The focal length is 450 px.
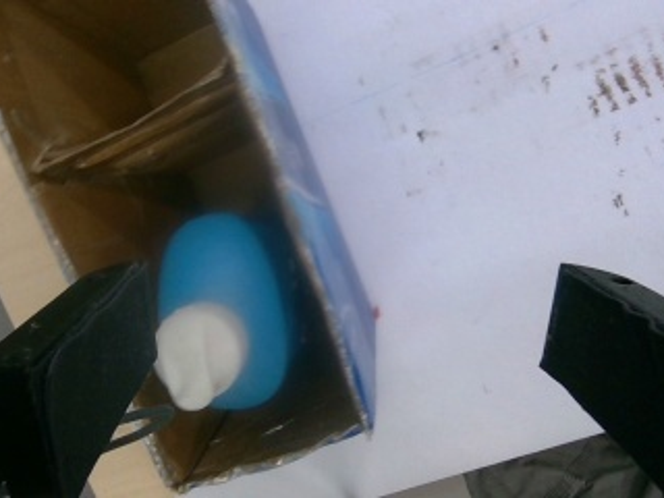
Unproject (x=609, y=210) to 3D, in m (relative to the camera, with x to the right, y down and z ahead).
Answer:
(0.194, -0.027, 0.328)

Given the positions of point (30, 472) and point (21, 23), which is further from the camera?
point (21, 23)

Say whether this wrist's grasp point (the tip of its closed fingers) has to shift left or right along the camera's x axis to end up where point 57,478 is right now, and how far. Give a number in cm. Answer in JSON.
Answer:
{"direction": "left", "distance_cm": 4.1}

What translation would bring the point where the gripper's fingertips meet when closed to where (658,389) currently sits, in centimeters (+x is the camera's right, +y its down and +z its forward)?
(4.8, 1.4, -4.2)

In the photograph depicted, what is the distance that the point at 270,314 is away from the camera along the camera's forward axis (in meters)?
0.181

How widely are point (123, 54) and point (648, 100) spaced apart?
360mm

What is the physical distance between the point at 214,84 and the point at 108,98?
133mm

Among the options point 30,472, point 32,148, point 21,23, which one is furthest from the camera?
point 21,23

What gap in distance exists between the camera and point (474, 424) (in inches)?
13.96

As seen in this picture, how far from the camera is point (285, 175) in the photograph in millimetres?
172

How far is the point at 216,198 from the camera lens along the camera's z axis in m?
0.339

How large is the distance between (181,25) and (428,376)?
31.4cm

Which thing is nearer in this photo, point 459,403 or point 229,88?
point 229,88

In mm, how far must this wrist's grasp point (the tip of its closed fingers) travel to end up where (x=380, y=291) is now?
233

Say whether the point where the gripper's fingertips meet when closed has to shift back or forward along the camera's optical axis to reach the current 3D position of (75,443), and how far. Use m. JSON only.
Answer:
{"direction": "back", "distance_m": 0.049}

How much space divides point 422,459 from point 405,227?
0.609 ft

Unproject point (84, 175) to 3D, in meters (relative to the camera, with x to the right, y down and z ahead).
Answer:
(-0.121, -0.036, 0.212)

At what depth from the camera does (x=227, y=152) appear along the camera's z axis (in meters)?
0.327

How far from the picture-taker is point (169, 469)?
7.70 inches

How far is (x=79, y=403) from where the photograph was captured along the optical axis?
0.217 feet

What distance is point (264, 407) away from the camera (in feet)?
0.818

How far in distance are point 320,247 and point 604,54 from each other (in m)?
0.257

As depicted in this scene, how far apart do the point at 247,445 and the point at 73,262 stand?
0.383 ft

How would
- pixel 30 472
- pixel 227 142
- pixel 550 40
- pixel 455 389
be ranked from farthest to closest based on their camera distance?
pixel 455 389 → pixel 550 40 → pixel 227 142 → pixel 30 472

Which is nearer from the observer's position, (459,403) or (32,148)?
(32,148)

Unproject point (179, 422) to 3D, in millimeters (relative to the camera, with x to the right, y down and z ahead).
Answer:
(-75, 85, 216)

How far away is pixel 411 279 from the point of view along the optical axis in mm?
341
